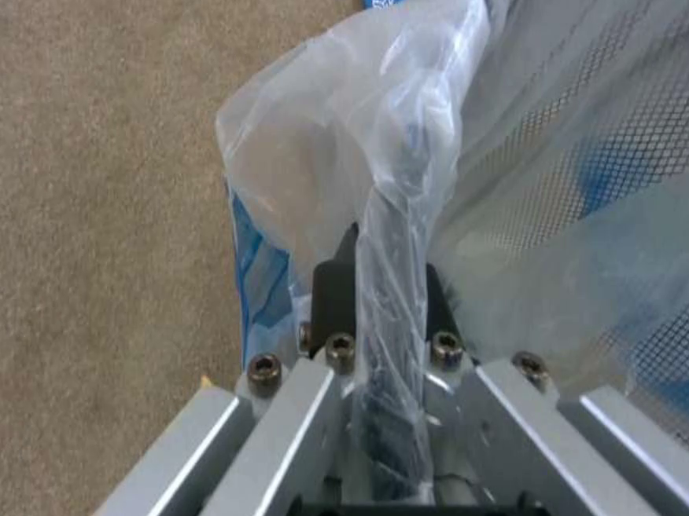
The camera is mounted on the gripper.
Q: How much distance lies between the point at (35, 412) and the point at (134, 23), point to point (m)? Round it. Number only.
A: 0.26
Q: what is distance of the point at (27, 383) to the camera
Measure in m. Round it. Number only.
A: 0.27
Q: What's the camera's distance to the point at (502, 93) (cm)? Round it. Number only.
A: 18
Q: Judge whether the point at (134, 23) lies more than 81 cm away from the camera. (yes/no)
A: No.
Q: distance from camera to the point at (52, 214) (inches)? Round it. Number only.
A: 12
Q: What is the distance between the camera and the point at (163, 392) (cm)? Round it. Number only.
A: 30
